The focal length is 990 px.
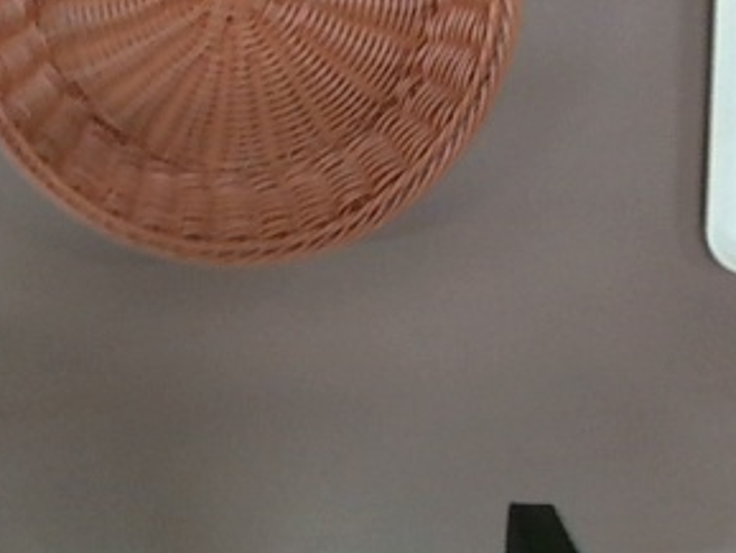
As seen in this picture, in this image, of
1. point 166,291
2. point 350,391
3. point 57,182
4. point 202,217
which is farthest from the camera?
point 350,391

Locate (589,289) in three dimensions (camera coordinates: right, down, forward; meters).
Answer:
(0.137, 0.007, 0.632)

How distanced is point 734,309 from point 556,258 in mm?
124

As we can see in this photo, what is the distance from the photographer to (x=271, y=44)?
21.26 inches

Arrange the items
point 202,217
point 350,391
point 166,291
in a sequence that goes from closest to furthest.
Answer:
point 202,217, point 166,291, point 350,391

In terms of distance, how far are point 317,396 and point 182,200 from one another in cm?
16.6

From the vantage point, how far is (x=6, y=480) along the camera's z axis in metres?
0.641

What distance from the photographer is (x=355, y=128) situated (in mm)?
558

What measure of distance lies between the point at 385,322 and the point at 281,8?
8.14 inches

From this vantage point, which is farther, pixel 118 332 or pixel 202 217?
pixel 118 332

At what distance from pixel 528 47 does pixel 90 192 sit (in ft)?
0.857

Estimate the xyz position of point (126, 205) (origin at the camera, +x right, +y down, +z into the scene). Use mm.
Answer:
(-133, -39, 532)

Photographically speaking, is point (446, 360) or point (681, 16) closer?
point (681, 16)

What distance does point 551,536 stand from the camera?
0.139 meters

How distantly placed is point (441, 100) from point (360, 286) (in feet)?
0.450

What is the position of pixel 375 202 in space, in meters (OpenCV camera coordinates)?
(0.003, -0.041, 0.538)

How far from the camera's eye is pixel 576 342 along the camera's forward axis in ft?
2.117

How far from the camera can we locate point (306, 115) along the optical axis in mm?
557

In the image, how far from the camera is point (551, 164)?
59.7 centimetres

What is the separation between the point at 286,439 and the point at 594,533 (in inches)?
8.87

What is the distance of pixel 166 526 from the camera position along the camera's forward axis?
667 millimetres

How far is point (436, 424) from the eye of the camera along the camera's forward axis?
0.658 metres

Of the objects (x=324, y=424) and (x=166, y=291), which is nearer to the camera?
(x=166, y=291)
